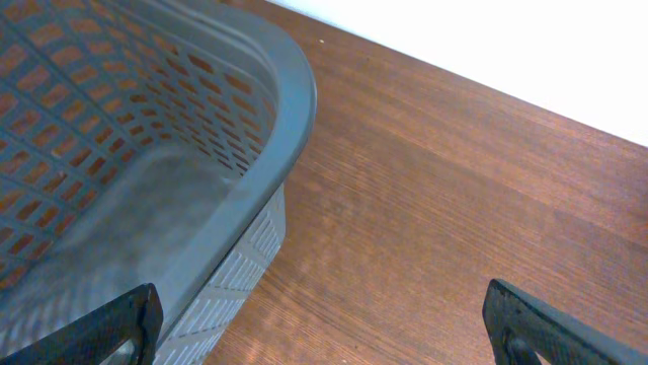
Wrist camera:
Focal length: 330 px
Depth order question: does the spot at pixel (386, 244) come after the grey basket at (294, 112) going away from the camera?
yes

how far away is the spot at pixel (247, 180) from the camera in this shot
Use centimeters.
The camera is 15.2 centimeters from the spot at pixel (247, 180).

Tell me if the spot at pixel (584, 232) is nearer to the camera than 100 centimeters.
yes

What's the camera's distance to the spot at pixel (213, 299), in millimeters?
Around 230 millimeters.

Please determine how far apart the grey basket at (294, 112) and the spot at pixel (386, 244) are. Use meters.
Best guess: 0.299 meters.

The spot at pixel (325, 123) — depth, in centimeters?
The depth is 50.1 centimeters.

